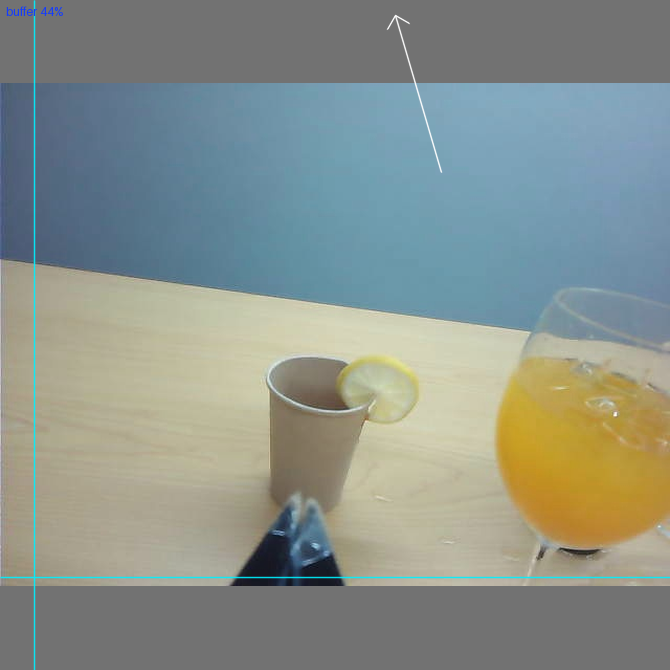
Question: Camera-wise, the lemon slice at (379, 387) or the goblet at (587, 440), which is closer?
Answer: The goblet is closest.

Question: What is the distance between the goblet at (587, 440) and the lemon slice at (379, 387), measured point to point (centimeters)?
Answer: Estimated: 15.4 cm.

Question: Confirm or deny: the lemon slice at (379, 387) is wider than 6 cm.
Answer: No.

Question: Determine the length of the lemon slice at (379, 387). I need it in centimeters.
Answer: It's 5.3 cm long.

